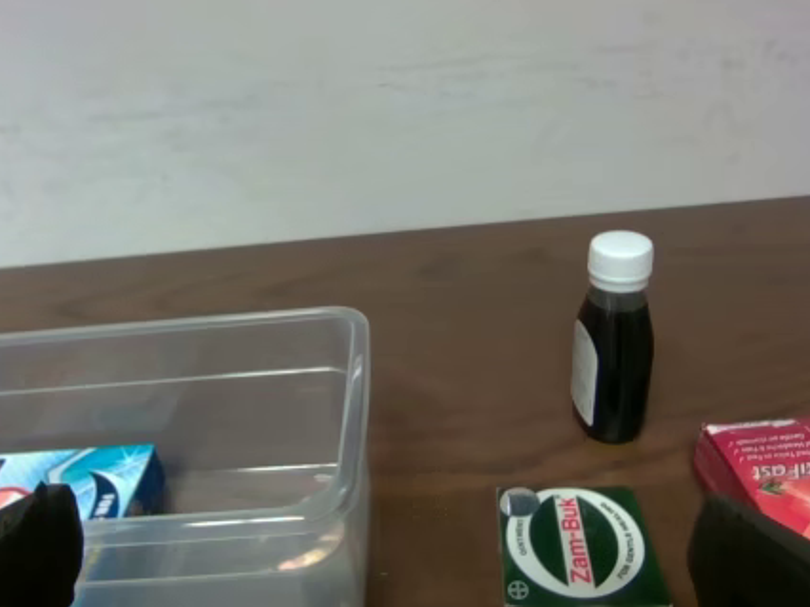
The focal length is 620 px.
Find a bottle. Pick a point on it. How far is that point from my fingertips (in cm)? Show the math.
Where the fingertips would meet: at (382, 540), depth ≈ 9.5 cm
Bottle: at (611, 352), depth ≈ 31.0 cm
Forward = object depth - fingertip depth = 31.0 - 9.5 = 21.5 cm
Right of the fingertips ≈ 11.4 cm
Down from the fingertips ≈ -1.5 cm
Total distance = √(forward² + right² + down²) = √(21.5² + 11.4² + (-1.5)²) = 24.4 cm
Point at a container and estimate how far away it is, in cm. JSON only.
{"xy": [223, 579], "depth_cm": 20.4}
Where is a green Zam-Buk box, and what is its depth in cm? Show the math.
Location: (586, 594)
Edge pixels: (502, 567), (656, 567)
Size in pixels = 656 - 502 = 154 px
Physical size ≈ 6.1 cm
Depth = focal length × physical size / size in pixels = 620 × 6.1 / 154 = 24.6 cm
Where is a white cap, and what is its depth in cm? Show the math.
Location: (620, 248)
Edge pixels: (588, 261), (651, 261)
Size in pixels = 651 - 588 = 63 px
Physical size ≈ 2.8 cm
Depth = focal length × physical size / size in pixels = 620 × 2.8 / 63 = 27.6 cm
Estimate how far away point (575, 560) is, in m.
0.250
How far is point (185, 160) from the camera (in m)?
0.571
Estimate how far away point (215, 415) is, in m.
0.330
